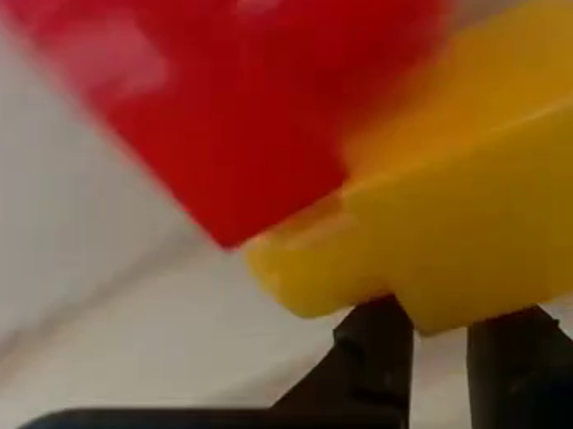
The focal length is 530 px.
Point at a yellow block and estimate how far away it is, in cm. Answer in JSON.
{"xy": [503, 203], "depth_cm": 7.0}
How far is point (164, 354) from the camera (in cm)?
13.6
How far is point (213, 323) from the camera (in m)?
0.129
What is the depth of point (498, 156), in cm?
6.6
